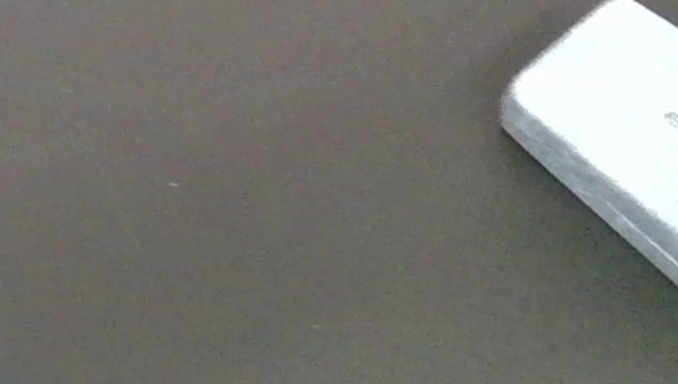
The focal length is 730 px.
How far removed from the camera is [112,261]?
31.0 cm

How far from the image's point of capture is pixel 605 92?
0.919ft

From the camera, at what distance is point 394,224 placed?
30.5 cm

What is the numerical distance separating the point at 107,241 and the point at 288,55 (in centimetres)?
11.9

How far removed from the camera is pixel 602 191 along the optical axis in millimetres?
278

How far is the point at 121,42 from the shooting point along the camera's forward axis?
13.94 inches

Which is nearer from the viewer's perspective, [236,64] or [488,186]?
[488,186]

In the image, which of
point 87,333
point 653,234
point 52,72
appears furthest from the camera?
point 52,72

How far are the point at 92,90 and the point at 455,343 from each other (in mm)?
205

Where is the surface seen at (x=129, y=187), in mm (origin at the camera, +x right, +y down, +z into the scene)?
(-96, -2, 323)

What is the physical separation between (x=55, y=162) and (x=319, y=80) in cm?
13.0

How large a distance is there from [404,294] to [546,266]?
0.182 ft

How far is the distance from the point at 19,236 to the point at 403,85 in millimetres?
187

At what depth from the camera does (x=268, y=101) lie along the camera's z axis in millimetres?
333

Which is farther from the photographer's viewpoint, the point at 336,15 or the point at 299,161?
the point at 336,15

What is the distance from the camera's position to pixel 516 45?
33.0 cm

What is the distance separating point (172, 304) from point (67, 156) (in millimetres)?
93

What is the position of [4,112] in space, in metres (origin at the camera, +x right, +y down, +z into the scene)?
(-0.168, -0.040, 0.346)

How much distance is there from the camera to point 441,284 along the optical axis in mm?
293

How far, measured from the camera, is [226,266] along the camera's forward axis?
30.5 centimetres

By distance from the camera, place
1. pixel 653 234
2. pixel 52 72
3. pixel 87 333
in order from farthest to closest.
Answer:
1. pixel 52 72
2. pixel 87 333
3. pixel 653 234

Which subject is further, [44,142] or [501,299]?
[44,142]

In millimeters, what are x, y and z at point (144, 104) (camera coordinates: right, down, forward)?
(-93, -42, 339)
